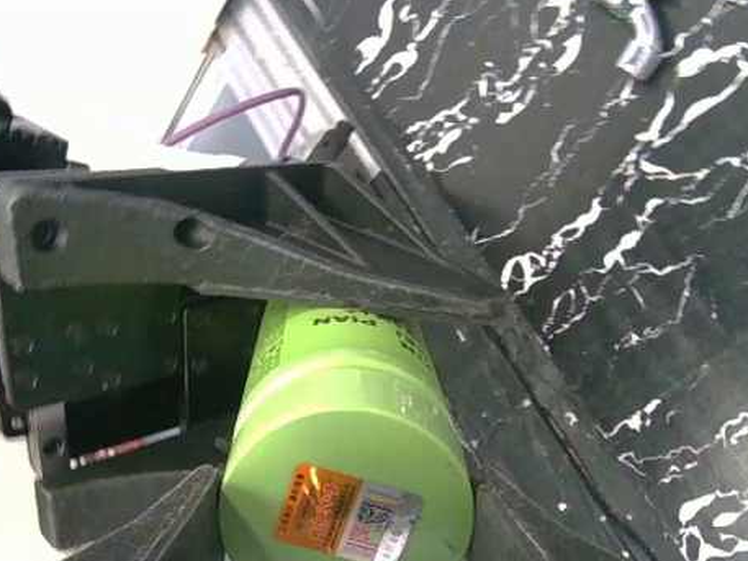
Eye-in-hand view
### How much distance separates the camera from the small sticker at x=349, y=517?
approximately 14 cm

